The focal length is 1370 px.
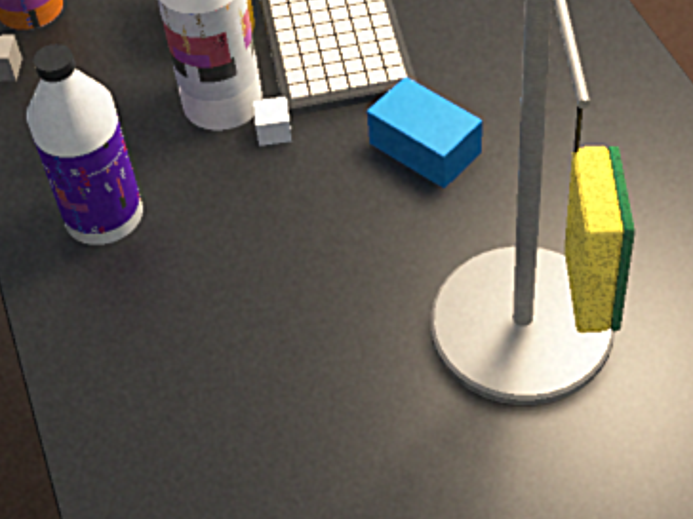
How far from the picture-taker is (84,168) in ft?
3.773

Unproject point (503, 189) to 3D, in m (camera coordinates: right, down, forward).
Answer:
(0.142, -0.063, 1.237)

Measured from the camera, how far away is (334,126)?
1.297m

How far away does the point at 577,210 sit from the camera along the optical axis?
2.406 ft

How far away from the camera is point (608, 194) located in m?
0.718

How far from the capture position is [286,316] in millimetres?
1171

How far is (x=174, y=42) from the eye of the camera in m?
1.227

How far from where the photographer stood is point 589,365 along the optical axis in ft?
3.619

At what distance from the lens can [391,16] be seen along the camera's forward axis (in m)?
1.362

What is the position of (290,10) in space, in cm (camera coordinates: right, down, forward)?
(-5.7, -25.1, 137.6)

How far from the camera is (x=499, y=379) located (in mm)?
1102

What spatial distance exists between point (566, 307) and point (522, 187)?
183 millimetres

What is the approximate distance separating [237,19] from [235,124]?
0.406ft

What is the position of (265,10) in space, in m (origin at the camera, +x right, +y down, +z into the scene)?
(-0.082, -0.251, 1.379)
